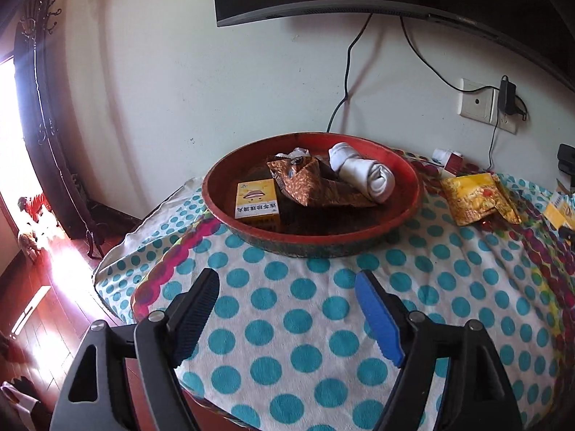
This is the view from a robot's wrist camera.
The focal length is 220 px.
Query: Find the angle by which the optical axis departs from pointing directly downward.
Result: 52°.
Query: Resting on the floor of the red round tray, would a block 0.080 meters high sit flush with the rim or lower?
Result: Nope.
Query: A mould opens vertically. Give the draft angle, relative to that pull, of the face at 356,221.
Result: 89°.
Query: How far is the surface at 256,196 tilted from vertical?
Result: 88°.
